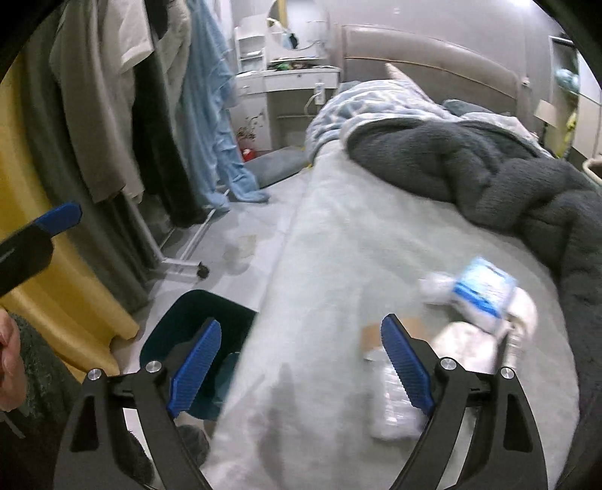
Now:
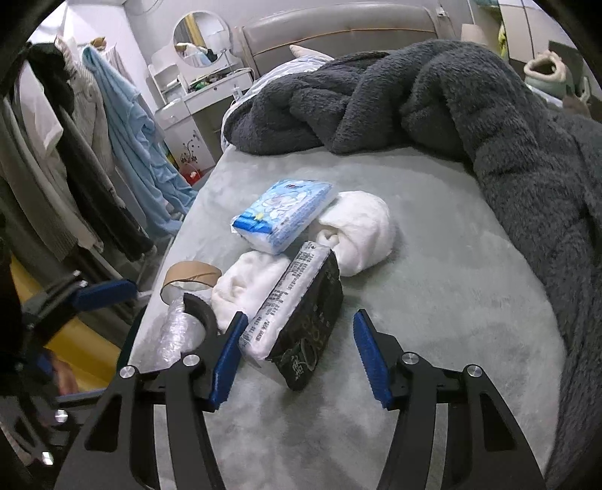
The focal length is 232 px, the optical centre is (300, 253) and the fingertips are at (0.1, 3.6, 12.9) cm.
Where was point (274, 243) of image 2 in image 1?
[495, 326]
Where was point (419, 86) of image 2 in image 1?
[560, 210]
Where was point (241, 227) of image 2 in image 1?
[464, 297]
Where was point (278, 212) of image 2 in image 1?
[496, 297]
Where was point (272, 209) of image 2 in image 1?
[490, 291]
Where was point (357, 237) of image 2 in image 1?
[530, 332]
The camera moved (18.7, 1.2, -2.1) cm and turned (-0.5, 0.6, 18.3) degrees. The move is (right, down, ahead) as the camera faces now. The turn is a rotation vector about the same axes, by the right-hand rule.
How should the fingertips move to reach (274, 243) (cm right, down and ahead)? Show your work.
Match in image 1: (495, 326)
Lens distortion: too large to triangulate
Depth by eye ≈ 15.4 cm
Right of the camera = (x - centre x) * depth / focal length = (274 - 300) * 15.4 / 232 = -1.7 cm
Down from the camera = (y - centre y) * depth / focal length = (243 - 253) * 15.4 / 232 = -0.7 cm
From the fingertips = (right, down, depth) - fingertips = (-1.7, -0.7, 15.4) - (0.1, 3.6, 12.9) = (-1.8, -4.3, 2.5) cm
Is that point where the fingertips would close? no
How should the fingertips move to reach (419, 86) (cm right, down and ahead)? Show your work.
Match in image 1: (560, 210)
Lens distortion: too large to triangulate
Depth by eye ≈ 17.9 cm
Right of the camera ≈ 13.1 cm
Down from the camera ≈ -18.3 cm
From the fingertips = (right, down, depth) - fingertips = (13.1, -18.3, 17.9) - (0.1, 3.6, 12.9) = (13.0, -21.9, 5.0) cm
Is that point where the fingertips would close? no
